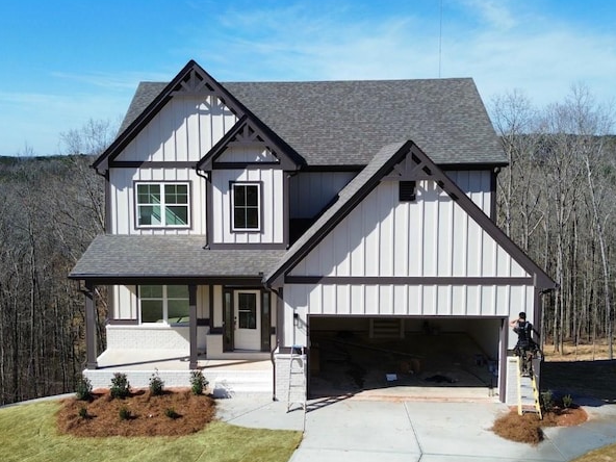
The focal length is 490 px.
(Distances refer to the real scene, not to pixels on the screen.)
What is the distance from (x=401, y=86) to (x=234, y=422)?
14513 millimetres

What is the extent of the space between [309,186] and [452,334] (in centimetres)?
839

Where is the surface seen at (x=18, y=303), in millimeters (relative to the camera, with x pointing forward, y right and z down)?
(30231, -17827, 4447)

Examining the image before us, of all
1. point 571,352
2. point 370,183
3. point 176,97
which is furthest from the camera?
point 571,352

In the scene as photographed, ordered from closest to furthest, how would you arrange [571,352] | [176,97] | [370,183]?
[370,183] < [176,97] < [571,352]

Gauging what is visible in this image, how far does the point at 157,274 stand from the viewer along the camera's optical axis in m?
14.5

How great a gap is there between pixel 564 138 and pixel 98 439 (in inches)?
1066

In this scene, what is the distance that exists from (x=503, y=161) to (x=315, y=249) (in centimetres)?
730

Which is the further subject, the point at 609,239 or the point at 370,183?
the point at 609,239

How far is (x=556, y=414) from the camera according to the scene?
12550 millimetres

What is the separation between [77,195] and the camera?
1279 inches

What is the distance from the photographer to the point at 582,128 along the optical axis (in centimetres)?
2690

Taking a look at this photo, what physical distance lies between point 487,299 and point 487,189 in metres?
4.92

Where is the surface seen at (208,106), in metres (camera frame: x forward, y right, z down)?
(16.14, -3.28, -4.10)

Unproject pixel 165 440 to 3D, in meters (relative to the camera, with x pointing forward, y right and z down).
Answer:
(11.34, -3.28, 4.84)

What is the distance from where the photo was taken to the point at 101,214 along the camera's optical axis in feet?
95.2

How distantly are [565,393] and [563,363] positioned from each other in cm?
594

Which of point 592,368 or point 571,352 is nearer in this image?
point 592,368

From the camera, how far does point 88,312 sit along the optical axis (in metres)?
14.6

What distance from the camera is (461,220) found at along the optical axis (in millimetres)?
12763

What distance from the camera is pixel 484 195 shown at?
53.9 ft

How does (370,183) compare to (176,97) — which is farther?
(176,97)

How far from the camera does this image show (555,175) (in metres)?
28.7
